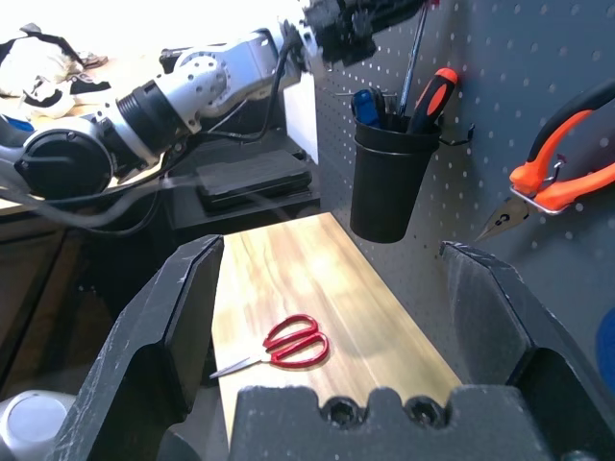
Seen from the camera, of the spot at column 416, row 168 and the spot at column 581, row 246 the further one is the spot at column 416, row 168.
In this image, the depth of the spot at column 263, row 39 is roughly 34 centimetres.
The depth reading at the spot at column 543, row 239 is 31 centimetres.
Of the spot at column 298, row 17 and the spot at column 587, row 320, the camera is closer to the spot at column 587, row 320.
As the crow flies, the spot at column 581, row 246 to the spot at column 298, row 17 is 29 centimetres.
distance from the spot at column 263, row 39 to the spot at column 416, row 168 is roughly 18 centimetres
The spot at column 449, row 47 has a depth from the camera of 36 centimetres.
